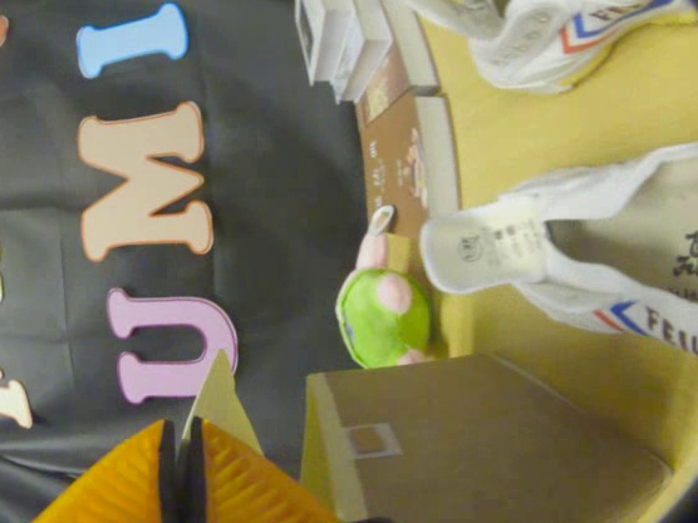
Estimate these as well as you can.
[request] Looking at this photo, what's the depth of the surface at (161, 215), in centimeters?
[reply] Approximately 88.1 cm.
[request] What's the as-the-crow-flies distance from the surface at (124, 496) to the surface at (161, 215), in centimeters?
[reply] Approximately 91.1 cm.
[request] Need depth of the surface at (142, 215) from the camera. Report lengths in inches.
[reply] I'd say 34.4 in.
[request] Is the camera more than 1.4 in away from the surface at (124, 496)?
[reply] Yes
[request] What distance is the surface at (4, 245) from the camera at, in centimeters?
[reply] It's roughly 81.7 cm from the lens.
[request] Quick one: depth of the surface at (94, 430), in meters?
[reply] Close to 0.945 m.
